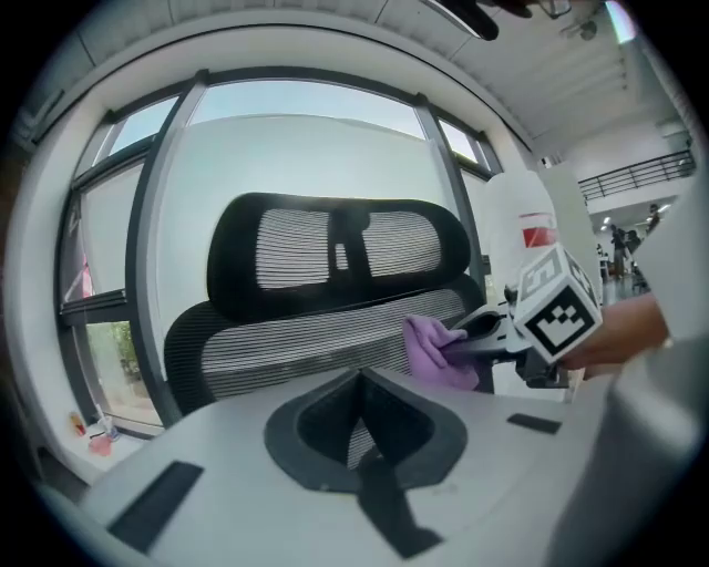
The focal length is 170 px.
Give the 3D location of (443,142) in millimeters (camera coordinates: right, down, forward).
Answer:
(598, -961, 859)

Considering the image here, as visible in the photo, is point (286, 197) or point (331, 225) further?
point (331, 225)

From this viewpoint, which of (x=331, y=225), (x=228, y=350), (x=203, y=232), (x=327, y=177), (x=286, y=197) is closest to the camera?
(x=228, y=350)

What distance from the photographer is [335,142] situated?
0.719 metres

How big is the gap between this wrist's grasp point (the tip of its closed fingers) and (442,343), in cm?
15.9

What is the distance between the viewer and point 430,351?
0.217 m

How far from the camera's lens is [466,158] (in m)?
0.986

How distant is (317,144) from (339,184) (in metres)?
0.263

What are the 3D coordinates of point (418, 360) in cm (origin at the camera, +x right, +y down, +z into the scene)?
(9.1, 11.3, 22.3)

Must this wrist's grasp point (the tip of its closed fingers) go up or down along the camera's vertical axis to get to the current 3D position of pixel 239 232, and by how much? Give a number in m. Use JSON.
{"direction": "up", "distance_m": 0.103}

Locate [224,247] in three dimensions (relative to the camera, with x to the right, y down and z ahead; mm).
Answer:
(-119, -32, 127)

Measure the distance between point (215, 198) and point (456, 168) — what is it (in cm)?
136.6

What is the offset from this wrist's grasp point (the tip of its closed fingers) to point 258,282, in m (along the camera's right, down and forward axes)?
(-0.110, -0.054, 0.052)

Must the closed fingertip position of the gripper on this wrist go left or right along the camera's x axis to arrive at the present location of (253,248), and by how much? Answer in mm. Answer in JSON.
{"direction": "left", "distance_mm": 114}

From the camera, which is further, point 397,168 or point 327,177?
point 397,168

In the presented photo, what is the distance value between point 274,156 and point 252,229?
76.8 cm

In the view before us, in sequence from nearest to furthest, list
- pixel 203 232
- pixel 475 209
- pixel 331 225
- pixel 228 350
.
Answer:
pixel 228 350
pixel 331 225
pixel 203 232
pixel 475 209

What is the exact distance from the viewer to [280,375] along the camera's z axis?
7.21 inches

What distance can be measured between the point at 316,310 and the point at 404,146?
1161 mm

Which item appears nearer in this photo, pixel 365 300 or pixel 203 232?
pixel 365 300

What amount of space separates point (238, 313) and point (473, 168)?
1666mm

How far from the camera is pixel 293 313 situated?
0.625 feet

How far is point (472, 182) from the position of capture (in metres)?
1.077

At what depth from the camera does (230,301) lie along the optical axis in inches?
5.49

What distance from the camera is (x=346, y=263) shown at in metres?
0.239

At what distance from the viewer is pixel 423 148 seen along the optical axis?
907 millimetres

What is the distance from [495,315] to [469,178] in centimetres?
143.0
